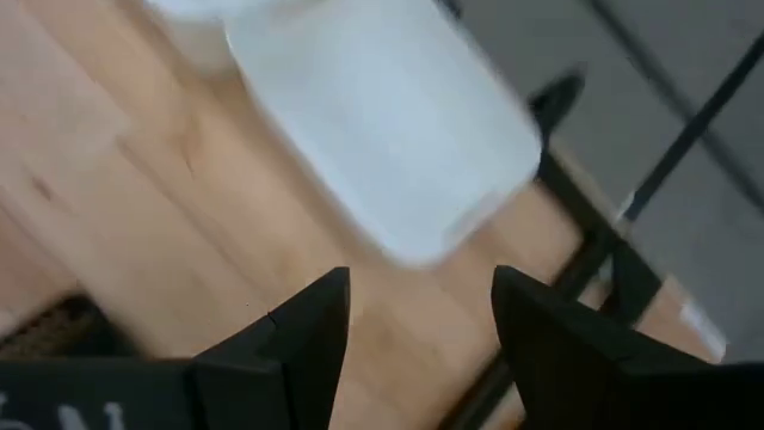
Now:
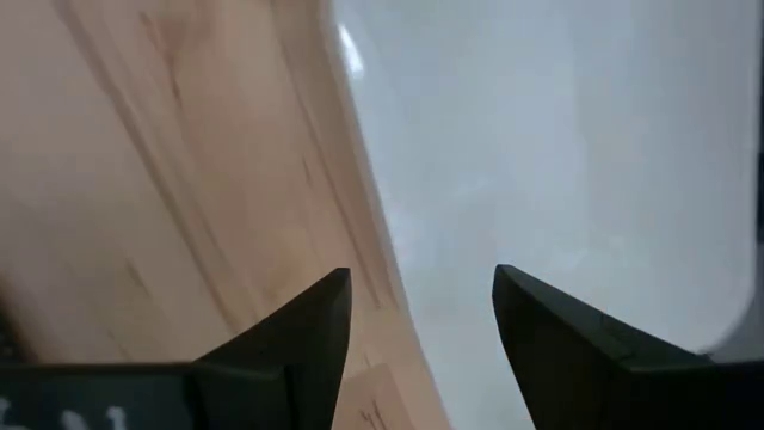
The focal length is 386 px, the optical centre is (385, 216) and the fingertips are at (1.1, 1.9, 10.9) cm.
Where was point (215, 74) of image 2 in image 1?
[211, 157]
